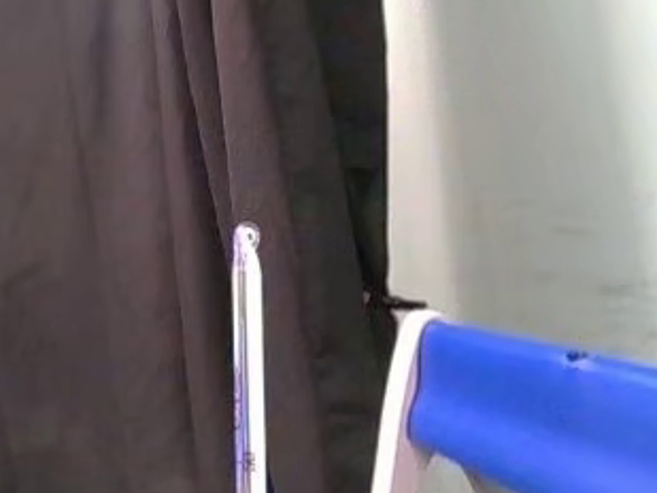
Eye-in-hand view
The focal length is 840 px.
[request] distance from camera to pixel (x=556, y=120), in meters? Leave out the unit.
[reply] 0.995
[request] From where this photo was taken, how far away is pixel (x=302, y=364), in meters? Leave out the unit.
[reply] 0.882
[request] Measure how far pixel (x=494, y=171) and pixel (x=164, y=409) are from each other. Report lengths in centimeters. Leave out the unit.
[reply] 52.7
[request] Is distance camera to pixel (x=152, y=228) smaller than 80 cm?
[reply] No.
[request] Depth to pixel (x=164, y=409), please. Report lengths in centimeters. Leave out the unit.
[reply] 107.4
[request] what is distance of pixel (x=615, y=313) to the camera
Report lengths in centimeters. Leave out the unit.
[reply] 95.8
